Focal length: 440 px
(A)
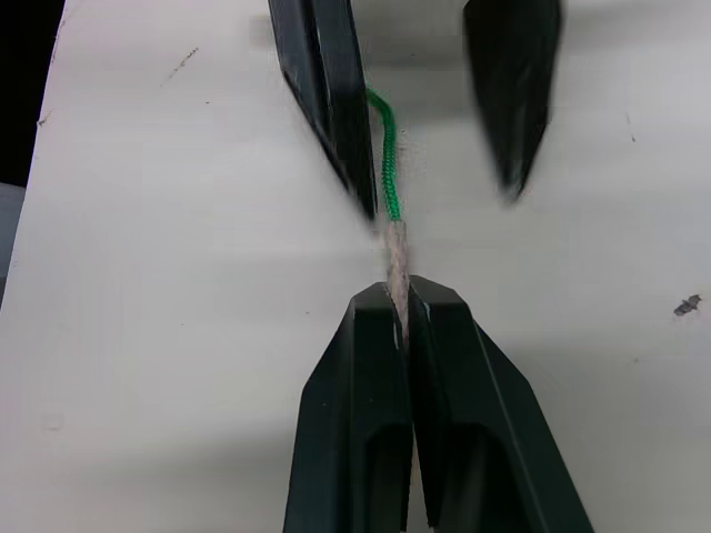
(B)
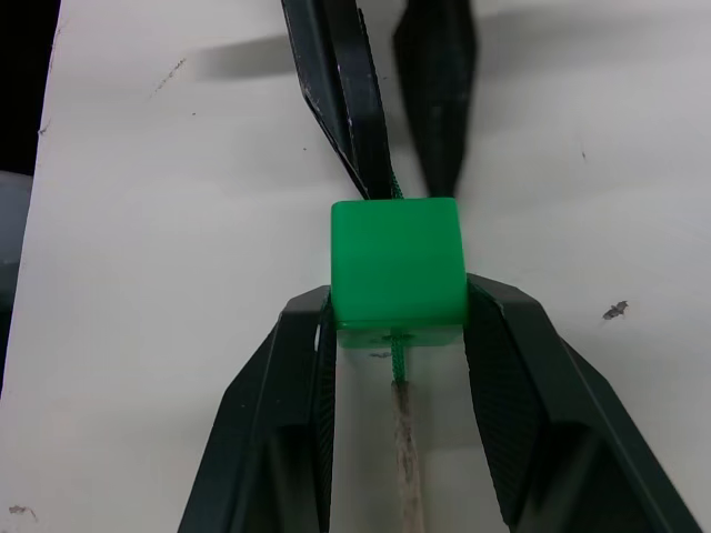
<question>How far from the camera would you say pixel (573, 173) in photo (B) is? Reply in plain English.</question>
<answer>Looks like 111 mm.</answer>
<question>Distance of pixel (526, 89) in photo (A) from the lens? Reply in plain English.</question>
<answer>That's 93 mm.</answer>
